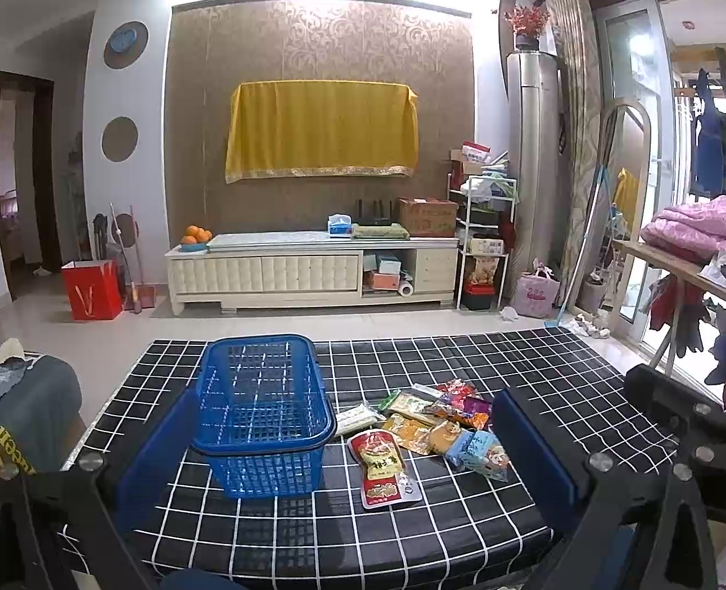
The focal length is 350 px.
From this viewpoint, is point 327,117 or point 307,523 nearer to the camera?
point 307,523

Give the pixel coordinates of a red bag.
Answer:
(91,289)

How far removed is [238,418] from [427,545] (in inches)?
14.69

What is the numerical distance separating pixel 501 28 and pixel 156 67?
2.414m

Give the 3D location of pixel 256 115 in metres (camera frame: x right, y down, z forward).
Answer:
(-0.626, -1.079, 1.793)

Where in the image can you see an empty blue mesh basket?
(263, 415)

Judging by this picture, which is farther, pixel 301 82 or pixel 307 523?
pixel 301 82

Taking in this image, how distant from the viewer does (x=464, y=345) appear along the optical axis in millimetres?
819

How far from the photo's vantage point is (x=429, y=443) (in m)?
0.500

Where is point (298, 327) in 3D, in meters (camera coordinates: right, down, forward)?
(-0.344, 0.173, 1.829)

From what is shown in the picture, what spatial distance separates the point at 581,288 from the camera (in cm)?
213.9

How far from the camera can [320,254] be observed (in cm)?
188.5

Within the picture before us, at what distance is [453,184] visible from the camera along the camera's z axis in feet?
6.987

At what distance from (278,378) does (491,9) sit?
8.955 feet

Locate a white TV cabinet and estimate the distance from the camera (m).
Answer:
(311, 269), 1.913 m

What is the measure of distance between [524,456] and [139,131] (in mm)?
2497

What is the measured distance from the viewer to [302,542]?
33.4 cm

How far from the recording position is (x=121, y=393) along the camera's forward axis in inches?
21.61

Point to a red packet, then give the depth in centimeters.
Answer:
(381, 466), 44.3 centimeters

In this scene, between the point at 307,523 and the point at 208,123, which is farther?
the point at 208,123

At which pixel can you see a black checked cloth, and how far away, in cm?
(536,370), 70.4 cm

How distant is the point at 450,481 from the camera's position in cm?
43.6
